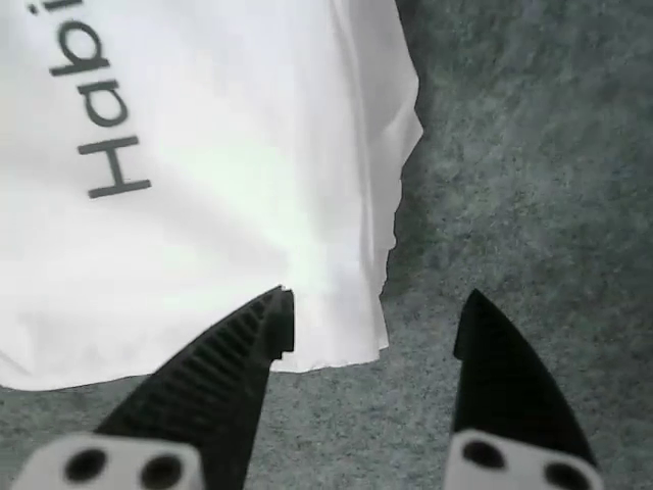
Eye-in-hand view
Operator: How far does the camera sit from pixel x=49, y=56 (cm)?
Robot: 14 cm
Operator: How far does the camera sit from pixel x=290, y=222 (cm)?
Robot: 17 cm
Operator: How far does the camera sit from pixel x=646, y=72 (cm)?
Robot: 14 cm
Operator: How far does the camera sit from pixel x=520, y=298 (cm)?
Robot: 18 cm
Operator: How far does the camera sit from pixel x=378, y=55 (cm)?
Robot: 14 cm
Operator: How far does the camera sit from pixel x=228, y=141 (cm)?
Robot: 15 cm
Operator: Depth to pixel x=41, y=181, please. Use cm.
Robot: 17 cm
